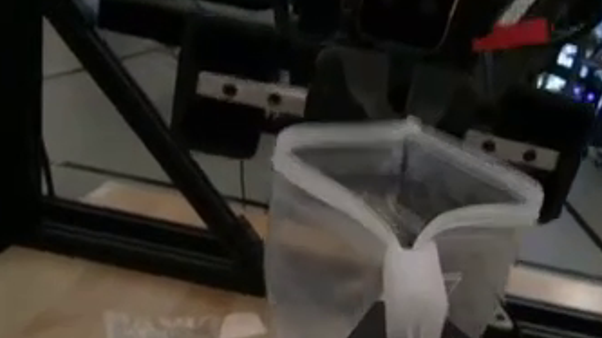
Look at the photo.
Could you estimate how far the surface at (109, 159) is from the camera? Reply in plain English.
Around 2769mm.
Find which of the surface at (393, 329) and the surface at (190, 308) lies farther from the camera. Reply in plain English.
The farther one is the surface at (190, 308).
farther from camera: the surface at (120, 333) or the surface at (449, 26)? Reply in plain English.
I'd go with the surface at (120, 333).
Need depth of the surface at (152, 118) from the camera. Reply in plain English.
About 480mm from the camera.
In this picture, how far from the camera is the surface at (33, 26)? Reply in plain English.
It's about 466mm away.
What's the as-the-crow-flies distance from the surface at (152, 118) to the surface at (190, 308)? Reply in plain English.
That's roughly 154mm.
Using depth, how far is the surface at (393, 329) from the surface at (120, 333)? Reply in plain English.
My estimate is 374mm.
